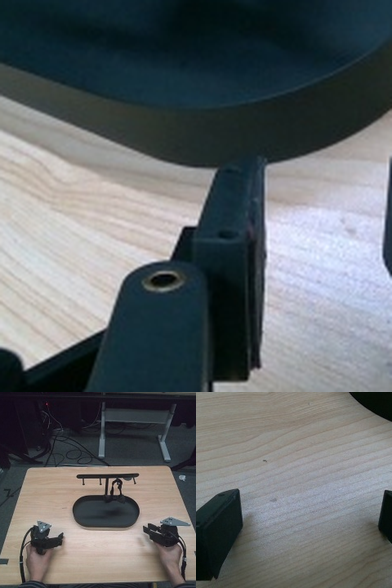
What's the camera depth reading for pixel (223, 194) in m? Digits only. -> 0.089
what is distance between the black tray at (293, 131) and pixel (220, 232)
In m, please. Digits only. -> 0.090
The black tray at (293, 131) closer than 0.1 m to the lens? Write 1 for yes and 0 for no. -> 0
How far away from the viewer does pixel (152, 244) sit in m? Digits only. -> 0.169
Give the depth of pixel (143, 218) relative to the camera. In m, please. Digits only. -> 0.176
